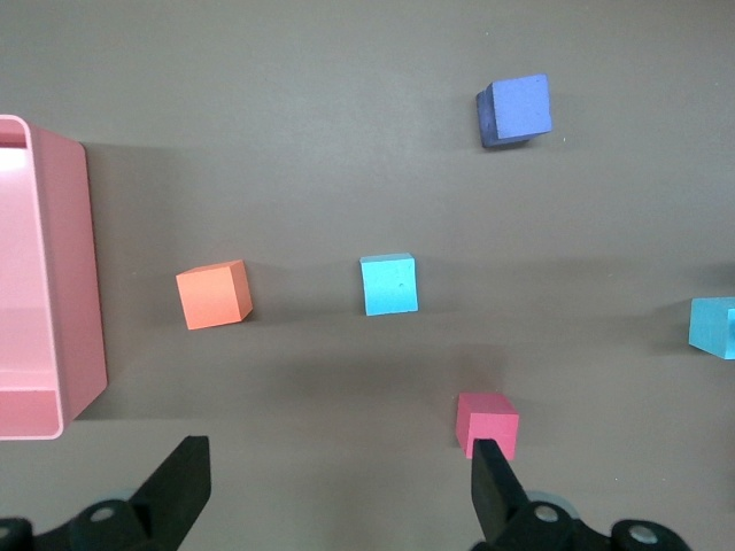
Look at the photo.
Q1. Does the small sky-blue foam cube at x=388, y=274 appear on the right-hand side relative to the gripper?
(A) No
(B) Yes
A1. B

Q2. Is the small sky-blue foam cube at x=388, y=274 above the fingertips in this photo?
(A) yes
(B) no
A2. A

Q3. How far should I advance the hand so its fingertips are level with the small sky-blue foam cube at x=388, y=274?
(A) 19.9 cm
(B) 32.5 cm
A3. B

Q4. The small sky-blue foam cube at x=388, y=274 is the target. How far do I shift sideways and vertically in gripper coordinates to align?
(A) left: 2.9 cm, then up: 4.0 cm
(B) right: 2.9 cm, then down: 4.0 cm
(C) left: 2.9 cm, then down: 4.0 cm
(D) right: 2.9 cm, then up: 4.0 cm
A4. D

